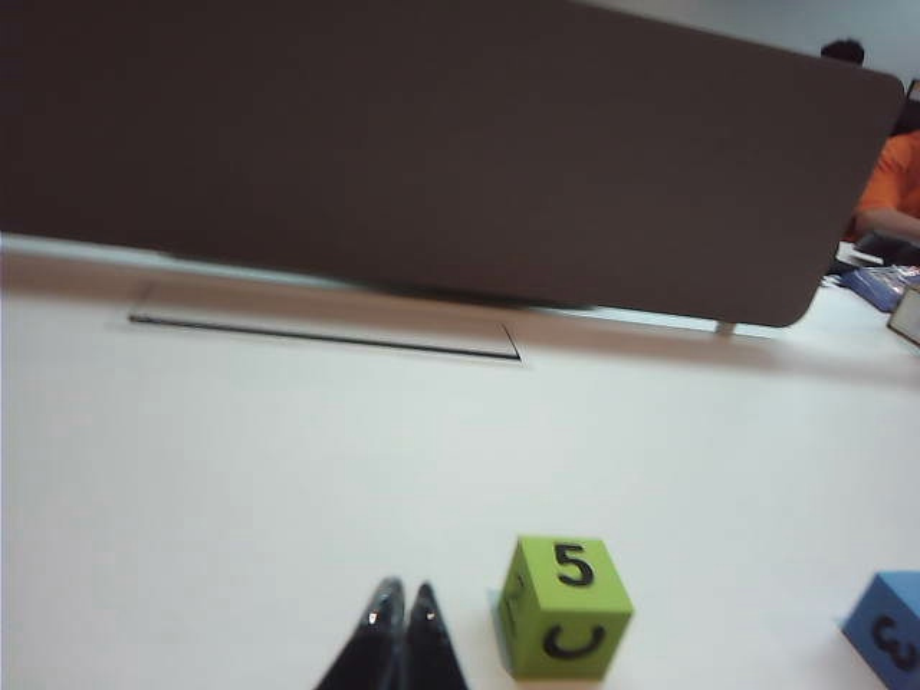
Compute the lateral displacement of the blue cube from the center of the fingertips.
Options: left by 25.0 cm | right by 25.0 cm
right by 25.0 cm
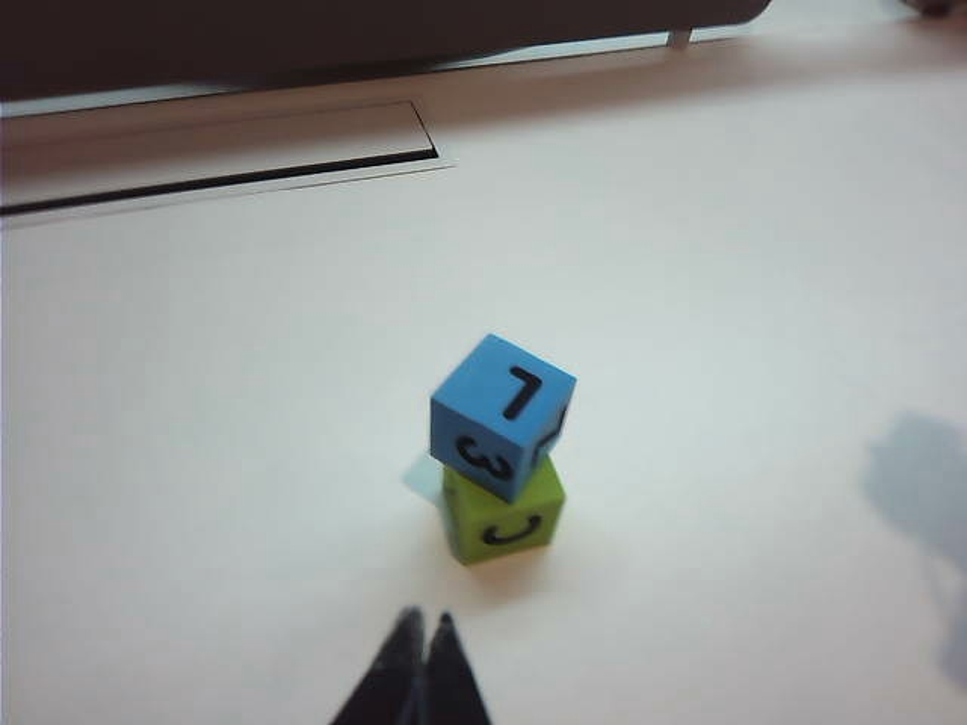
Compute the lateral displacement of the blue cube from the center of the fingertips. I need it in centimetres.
right by 0.9 cm
